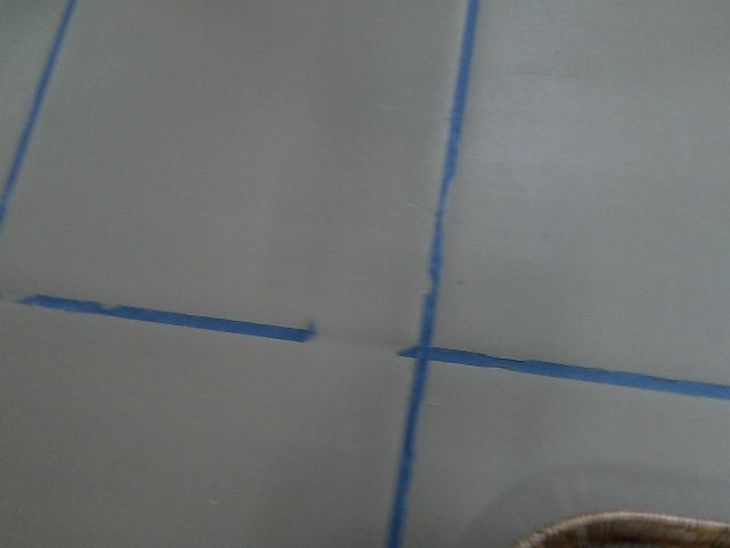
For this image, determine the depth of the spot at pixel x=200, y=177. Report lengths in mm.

Approx. 460 millimeters

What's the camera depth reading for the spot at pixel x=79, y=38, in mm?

Approx. 516 millimeters

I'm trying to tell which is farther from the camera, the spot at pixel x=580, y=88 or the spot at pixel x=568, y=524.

The spot at pixel x=580, y=88

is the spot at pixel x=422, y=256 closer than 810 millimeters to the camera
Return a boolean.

True

